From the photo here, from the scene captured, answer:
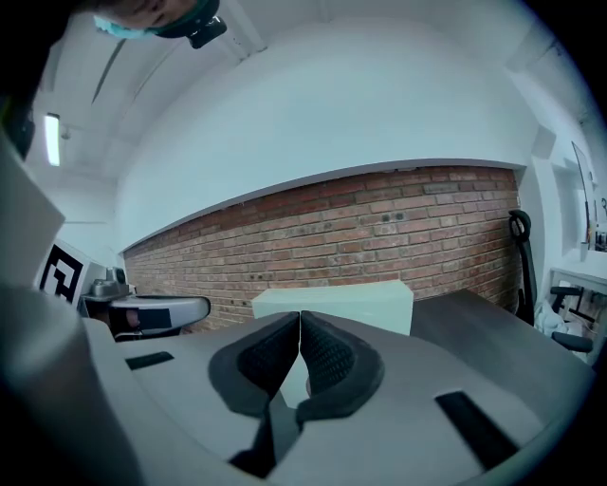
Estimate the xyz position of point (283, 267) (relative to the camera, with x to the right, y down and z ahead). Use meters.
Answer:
(-0.103, 0.155, 0.785)

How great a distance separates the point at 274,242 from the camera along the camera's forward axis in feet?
2.60

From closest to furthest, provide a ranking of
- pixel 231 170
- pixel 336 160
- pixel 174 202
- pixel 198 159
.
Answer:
pixel 336 160, pixel 231 170, pixel 198 159, pixel 174 202

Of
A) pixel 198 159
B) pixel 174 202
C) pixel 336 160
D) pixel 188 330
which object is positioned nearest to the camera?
pixel 336 160

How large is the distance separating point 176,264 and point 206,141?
1089 millimetres

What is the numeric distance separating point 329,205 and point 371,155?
30.1cm

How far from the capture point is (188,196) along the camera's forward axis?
0.82m

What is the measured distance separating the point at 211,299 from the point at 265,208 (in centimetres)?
82.6

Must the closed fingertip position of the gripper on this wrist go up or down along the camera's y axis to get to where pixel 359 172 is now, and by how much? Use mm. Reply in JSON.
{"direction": "up", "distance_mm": 358}

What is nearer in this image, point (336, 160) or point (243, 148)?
point (336, 160)

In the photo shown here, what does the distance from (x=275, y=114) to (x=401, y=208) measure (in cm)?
81.1

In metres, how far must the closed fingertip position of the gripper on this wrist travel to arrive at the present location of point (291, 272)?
0.68

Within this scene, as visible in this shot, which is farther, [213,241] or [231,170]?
[213,241]

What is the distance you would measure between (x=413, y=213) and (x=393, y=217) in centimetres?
11.3

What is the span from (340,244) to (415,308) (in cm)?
48.4

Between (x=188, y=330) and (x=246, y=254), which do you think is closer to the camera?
(x=246, y=254)

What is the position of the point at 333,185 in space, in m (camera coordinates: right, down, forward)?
(0.161, -0.272, 0.691)

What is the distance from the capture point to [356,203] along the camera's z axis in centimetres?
66.6

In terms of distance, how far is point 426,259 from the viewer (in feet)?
1.90

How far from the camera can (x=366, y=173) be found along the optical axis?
64.1 centimetres

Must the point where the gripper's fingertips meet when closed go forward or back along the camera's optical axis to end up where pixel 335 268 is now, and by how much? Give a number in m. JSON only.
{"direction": "forward", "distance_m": 0.602}

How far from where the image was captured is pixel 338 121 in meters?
0.54

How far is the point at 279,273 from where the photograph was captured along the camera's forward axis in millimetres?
794

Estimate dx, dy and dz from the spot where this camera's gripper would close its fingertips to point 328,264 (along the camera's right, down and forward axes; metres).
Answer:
(0.145, 0.075, 0.610)

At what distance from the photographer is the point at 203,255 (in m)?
0.96

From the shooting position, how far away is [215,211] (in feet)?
2.98

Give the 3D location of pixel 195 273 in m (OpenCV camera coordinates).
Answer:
(-0.866, 0.283, 1.004)
